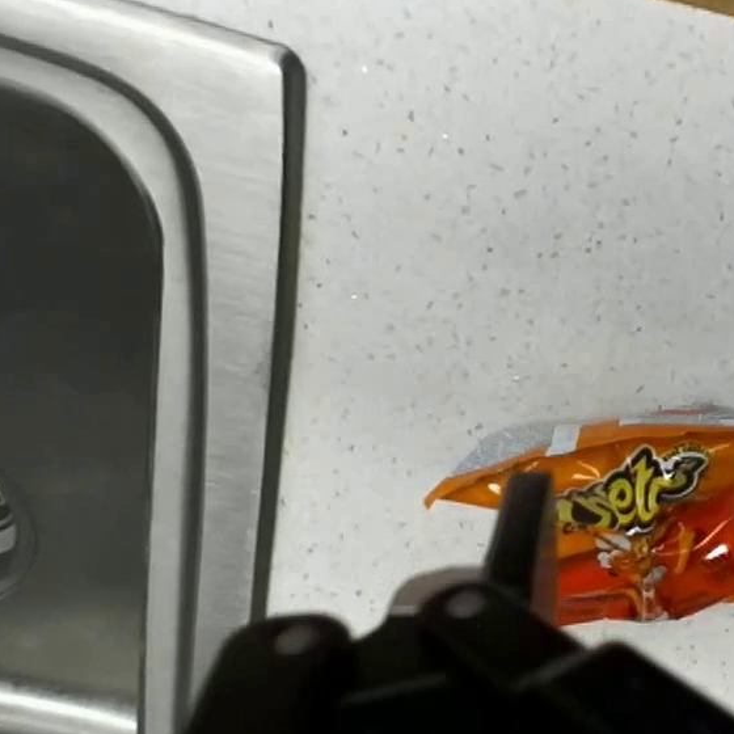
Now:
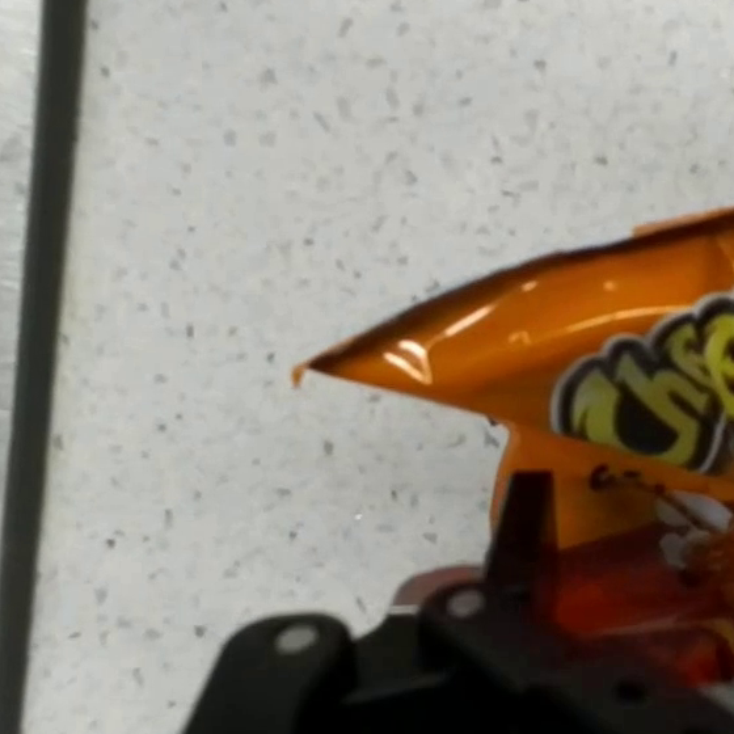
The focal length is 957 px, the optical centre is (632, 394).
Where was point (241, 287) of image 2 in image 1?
[379, 427]
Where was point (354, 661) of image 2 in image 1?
on the gripper
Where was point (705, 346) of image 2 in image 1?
[609, 492]
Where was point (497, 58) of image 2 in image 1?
[509, 319]
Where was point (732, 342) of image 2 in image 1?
[621, 491]
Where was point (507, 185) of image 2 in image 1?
[516, 378]
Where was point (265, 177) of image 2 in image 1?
[390, 375]
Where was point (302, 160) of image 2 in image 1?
[409, 367]
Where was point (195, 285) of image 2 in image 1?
[355, 426]
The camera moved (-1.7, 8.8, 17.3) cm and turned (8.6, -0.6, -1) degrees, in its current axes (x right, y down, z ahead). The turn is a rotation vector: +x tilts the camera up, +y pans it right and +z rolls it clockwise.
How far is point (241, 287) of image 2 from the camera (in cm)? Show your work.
In image 1: (379, 427)
Lens distortion: small
Corrected for the turn = (379, 427) rotated by (-8.6, 0.6, 1) degrees = (384, 568)
Shift in y = 568 - 287 = 281 px
Pixels from centre = 568 - 394 = 174 px
Depth = (focal length * move down - pixels from centre * move ahead) / shift = (957 * 8.8 - 174 * 17.3) / 281 = (8421.6 - 3010.2) / 281 = 5411.4 / 281 = 19.3 cm
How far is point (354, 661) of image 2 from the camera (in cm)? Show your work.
In image 1: it moves with the camera, so can't triangulate
Depth: about 11.0 cm
